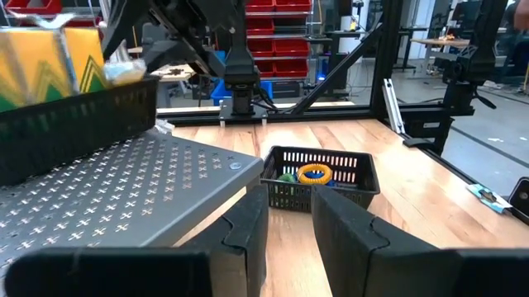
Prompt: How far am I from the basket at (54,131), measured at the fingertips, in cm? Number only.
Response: 20.9

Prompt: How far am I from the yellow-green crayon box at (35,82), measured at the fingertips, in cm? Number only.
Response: 21.5

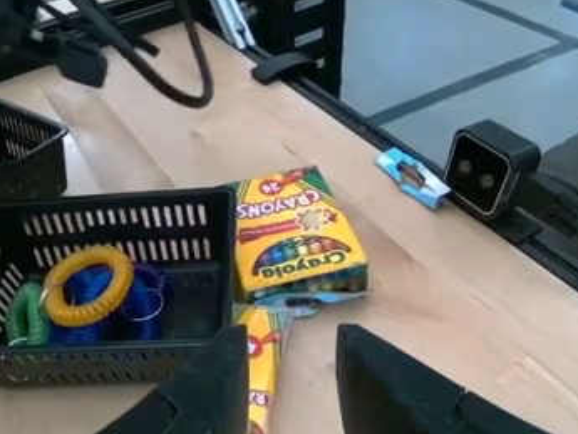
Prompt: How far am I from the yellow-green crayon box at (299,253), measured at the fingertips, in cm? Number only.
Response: 21.1

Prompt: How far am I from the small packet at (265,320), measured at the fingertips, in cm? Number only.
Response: 18.3

